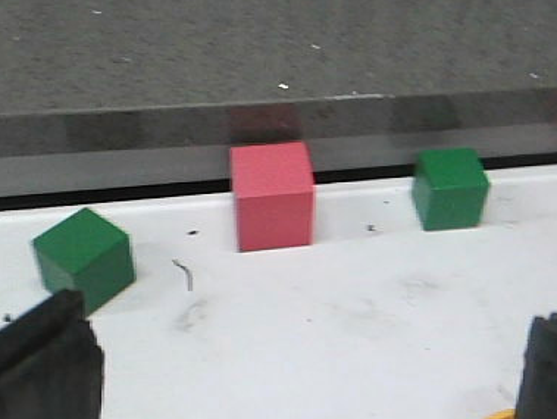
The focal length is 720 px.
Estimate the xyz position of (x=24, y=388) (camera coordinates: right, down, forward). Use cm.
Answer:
(-3.0, 2.1, 9.0)

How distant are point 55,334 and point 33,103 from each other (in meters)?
0.488

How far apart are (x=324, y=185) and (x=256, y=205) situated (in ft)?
0.354

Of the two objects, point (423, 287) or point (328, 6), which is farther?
point (328, 6)

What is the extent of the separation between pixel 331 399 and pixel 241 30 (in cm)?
33.0

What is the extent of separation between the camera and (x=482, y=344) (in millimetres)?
506

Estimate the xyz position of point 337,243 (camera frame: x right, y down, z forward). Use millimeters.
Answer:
(47, 27, 576)

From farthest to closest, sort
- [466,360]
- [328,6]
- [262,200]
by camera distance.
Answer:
[328,6], [262,200], [466,360]

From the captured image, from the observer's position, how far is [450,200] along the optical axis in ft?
1.843

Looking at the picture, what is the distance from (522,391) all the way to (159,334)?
0.423m

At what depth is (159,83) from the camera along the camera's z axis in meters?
0.572

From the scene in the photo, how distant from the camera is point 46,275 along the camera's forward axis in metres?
0.524

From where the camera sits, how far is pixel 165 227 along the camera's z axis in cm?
58.9

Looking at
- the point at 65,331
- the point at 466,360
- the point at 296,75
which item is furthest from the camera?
the point at 296,75

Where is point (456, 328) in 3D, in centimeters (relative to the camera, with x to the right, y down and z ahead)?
(12.8, 8.6, 51.6)

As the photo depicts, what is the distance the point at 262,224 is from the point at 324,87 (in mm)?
121

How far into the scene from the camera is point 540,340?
106mm

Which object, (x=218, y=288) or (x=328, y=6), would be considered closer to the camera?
(x=218, y=288)

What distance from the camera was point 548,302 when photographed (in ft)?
1.743

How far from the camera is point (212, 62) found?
1.954ft

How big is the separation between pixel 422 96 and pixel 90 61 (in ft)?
0.885

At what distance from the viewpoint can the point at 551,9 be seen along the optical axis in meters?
0.671
